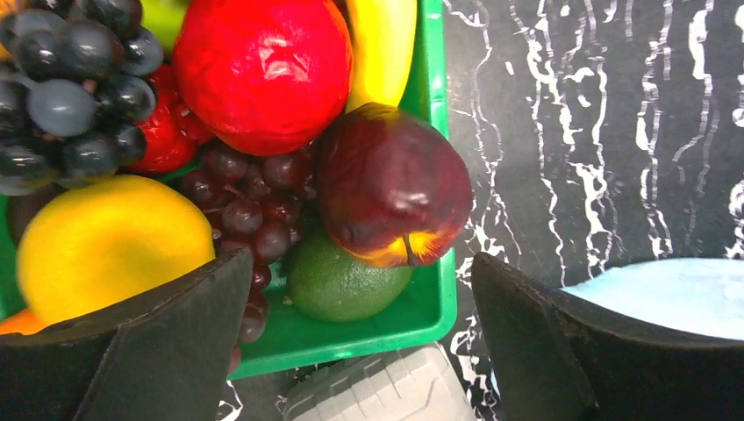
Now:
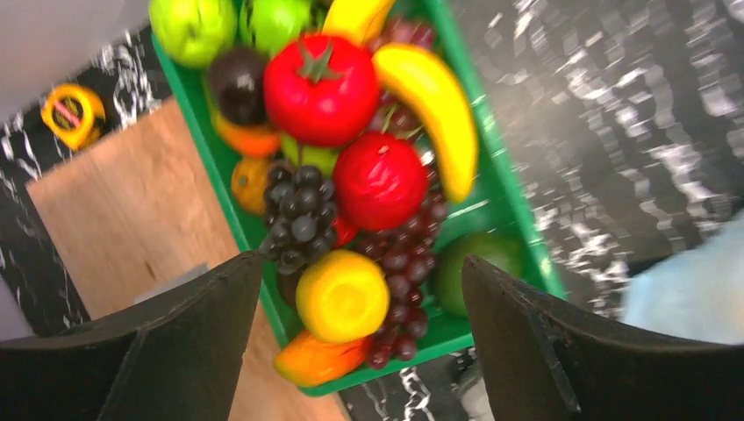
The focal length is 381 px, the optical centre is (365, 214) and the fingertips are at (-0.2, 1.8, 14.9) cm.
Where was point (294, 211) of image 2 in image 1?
[49, 66]
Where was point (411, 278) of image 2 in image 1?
[259, 250]
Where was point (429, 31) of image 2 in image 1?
out of view
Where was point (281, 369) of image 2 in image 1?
out of view
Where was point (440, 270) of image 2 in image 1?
[302, 249]
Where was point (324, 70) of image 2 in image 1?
out of view
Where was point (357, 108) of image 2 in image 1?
out of view
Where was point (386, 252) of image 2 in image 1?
[230, 201]
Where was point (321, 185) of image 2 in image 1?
[134, 40]
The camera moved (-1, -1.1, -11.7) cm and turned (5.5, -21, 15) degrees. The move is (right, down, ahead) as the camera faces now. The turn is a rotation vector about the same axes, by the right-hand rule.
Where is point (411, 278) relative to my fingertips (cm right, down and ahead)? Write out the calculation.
In image 1: (259, 250)
Lens distortion: small
Without the rotation = (259, 250) rotated by (-5.5, 21, -15) degrees = (417, 294)
Parallax in y = 294 − 278 = 16 px
Pixels from centre = 294 − 214 = 80 px
Depth = (focal length × move down − pixels from centre × move ahead) ÷ parallax = (381 × (-1.1) − 80 × (-11.7)) ÷ 16 = (-419.1 − (-936)) ÷ 16 = 516.9 ÷ 16 = 32.3 cm
Right of the camera = (x − centre x) × depth ÷ focal length = (411 − 365) × 32.3 ÷ 381 = 3.9 cm
Down from the camera = (y − centre y) × depth ÷ focal length = (278 − 214) × 32.3 ÷ 381 = 5.4 cm
Offset = (right, down, depth) − fingertips = (3.9, 5.4, 32.3) − (-0.2, 1.8, 14.9) = (4.1, 3.6, 17.4) cm
If I closed now, would that point be between the fingertips? no
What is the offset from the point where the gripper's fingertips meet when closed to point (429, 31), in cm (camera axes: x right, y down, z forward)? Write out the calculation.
In image 1: out of view, so can't triangulate
Estimated depth ≈ 30.8 cm
Right of the camera ≈ 5.3 cm
Down from the camera ≈ -14.9 cm
Offset = (right, down, depth) − fingertips = (5.3, -14.9, 30.8) − (-0.2, 1.8, 14.9) = (5.5, -16.7, 15.9) cm
If I closed now, would that point be between the fingertips? no
